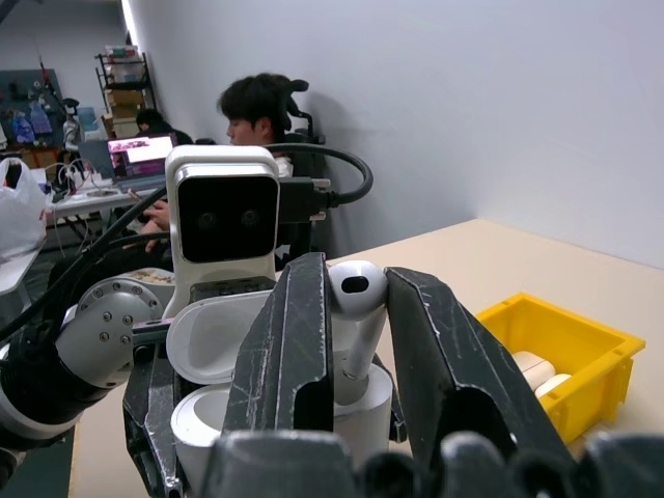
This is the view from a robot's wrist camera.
Measured from the camera, the point at (507,221) sits behind the point at (83,393) by 22.4 in.
The estimated depth of the point at (225,149) from the camera is 6.6 in.
The camera sees the point at (98,296) at a depth of 9.3 in.
The range from the camera to the point at (206,396) is 4.2 in.
The point at (79,361) lies at roughly 9.3 in from the camera.
